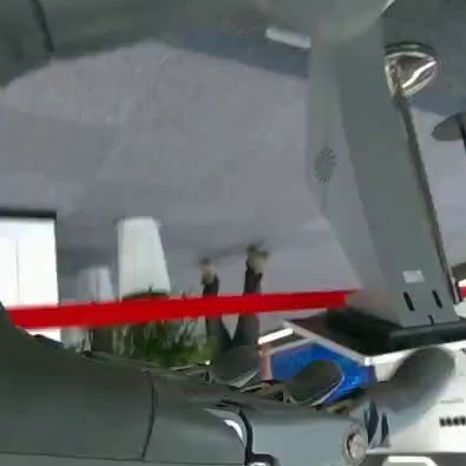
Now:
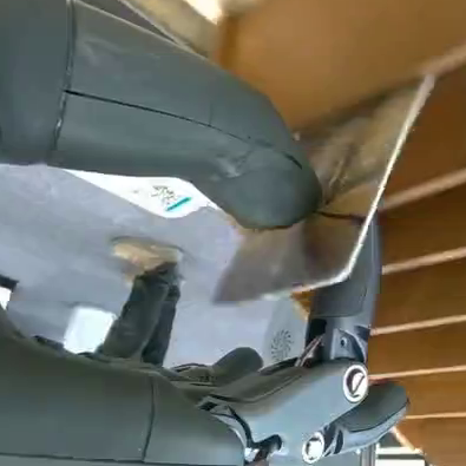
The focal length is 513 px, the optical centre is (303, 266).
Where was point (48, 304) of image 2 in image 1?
[93, 228]
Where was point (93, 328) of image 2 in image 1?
[142, 237]
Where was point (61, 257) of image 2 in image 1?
[87, 171]
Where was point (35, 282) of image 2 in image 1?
[73, 207]
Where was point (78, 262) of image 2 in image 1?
[104, 171]
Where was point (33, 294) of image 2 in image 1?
[75, 221]
